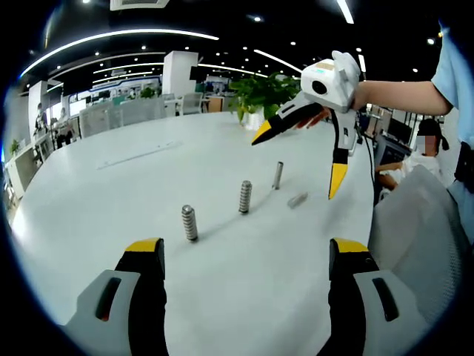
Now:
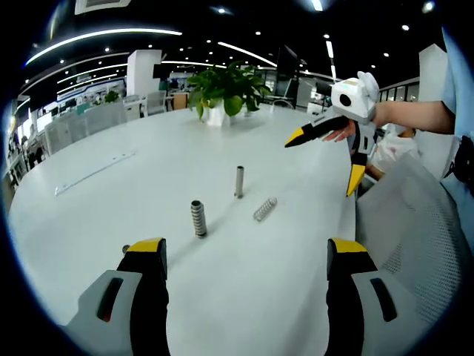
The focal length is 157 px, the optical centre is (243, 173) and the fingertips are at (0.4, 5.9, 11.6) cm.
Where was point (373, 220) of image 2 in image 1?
[387, 224]
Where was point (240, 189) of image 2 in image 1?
[277, 182]
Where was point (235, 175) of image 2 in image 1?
[274, 169]
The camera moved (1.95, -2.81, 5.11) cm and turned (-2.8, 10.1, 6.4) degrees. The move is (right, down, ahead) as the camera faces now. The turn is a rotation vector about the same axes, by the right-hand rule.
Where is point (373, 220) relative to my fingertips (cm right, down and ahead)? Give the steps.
Same point in image 1: (387, 224)
Lens distortion: too large to triangulate
Depth by eye ≈ 19.4 cm
Right of the camera ≈ 22.9 cm
Down from the camera ≈ 8.3 cm
Offset = (right, down, depth) - fingertips = (22.9, 8.3, 19.4) - (0.4, 5.9, 11.6) = (22.5, 2.4, 7.8) cm
Would closing now pinch that exact spot? no
